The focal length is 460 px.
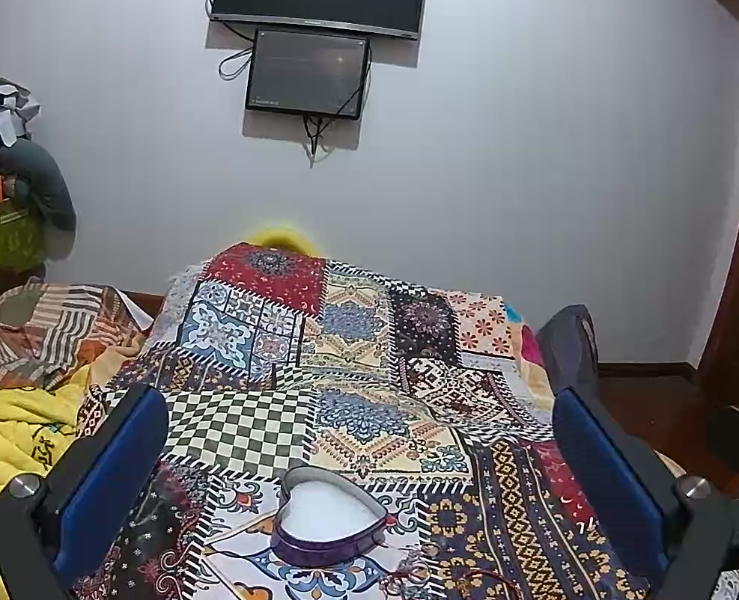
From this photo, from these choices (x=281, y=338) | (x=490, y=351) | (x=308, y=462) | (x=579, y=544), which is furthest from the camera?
(x=490, y=351)

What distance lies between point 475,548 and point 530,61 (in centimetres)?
165.6

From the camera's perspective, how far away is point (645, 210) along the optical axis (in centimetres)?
172.9

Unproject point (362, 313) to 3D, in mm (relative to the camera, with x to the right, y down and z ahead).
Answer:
(-15, 28, 929)

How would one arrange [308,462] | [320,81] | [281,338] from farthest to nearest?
[320,81]
[281,338]
[308,462]

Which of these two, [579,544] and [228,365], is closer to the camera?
[579,544]

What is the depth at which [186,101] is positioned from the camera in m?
1.458

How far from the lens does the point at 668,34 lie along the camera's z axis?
4.784ft

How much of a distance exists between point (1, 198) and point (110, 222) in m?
0.484

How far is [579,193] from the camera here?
5.525ft

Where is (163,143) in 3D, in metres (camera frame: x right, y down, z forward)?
(-0.760, -0.566, 1.502)

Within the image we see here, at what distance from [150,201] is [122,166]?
183mm

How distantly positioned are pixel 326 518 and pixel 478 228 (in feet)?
4.874

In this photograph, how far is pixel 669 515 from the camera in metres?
0.067

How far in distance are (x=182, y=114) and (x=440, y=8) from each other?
102.2 centimetres

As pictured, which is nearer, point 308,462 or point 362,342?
point 308,462

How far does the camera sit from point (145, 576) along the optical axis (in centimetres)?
30.0

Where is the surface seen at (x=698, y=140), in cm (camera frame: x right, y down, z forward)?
(153.3, -69.5, 163.0)

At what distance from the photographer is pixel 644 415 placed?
1.765 meters

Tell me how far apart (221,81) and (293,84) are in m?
0.279

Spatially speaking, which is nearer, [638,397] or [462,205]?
[462,205]

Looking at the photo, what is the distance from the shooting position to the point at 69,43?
1310mm

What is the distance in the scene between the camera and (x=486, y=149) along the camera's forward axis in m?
1.601
